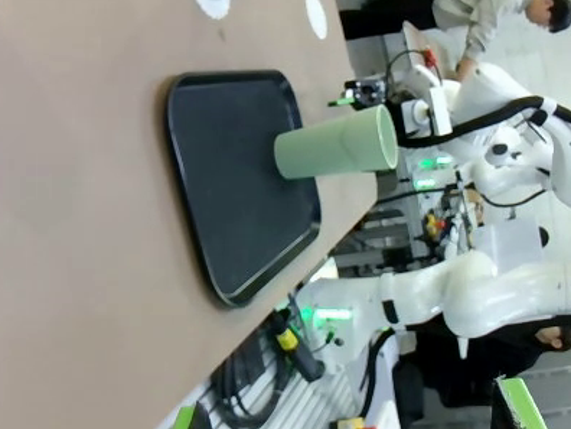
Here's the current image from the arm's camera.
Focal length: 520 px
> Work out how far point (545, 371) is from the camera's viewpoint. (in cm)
Around 386.5 cm.
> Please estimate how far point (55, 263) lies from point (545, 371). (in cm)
Around 438.6 cm.
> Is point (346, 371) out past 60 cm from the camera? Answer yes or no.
Yes.
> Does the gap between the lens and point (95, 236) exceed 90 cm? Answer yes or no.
No.
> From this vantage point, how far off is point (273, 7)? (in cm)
Around 81.1 cm.
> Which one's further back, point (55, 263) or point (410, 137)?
Point (410, 137).
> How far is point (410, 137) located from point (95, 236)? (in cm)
Around 57.7 cm.
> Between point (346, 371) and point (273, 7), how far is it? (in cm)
Around 87.2 cm.
